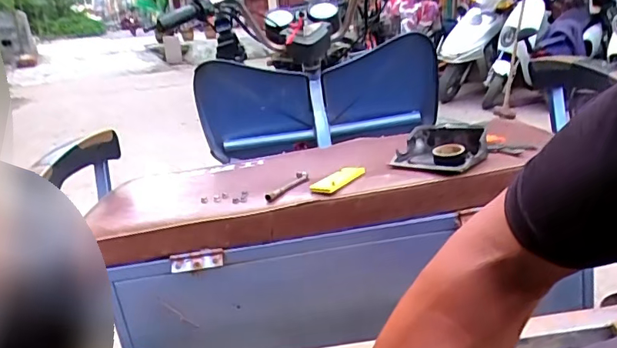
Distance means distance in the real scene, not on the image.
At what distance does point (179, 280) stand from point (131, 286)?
71mm

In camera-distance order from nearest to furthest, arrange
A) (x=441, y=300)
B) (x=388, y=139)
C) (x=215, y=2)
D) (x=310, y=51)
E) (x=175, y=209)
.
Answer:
(x=441, y=300) < (x=175, y=209) < (x=388, y=139) < (x=215, y=2) < (x=310, y=51)

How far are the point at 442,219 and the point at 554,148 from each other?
1.225ft

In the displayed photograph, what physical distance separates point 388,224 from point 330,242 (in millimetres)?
85

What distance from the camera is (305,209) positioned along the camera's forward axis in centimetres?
67.1

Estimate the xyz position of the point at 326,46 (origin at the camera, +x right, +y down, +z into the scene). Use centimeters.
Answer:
(5.0, -35.1, 135.1)

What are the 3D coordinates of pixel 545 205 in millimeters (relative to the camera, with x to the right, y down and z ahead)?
(148, 19, 306)

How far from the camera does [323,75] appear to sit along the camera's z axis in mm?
1258

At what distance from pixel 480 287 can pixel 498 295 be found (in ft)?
0.05

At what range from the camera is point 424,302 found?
1.107ft

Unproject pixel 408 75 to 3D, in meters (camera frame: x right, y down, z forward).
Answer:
(0.256, -0.254, 1.260)

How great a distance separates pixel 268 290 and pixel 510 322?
0.43 meters

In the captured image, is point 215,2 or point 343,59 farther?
point 343,59

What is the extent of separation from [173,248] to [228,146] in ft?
2.32

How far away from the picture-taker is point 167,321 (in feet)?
2.32

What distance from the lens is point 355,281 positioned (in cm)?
71.6

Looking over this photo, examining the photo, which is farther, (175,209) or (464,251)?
(175,209)

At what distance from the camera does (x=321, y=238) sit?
0.68m

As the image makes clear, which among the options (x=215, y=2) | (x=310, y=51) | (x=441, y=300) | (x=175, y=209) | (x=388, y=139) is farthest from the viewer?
(x=310, y=51)

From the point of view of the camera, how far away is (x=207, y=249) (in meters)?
0.68

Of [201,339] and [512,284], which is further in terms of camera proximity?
[201,339]

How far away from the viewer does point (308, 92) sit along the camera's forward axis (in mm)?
1301

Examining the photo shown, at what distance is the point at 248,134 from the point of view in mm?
1354
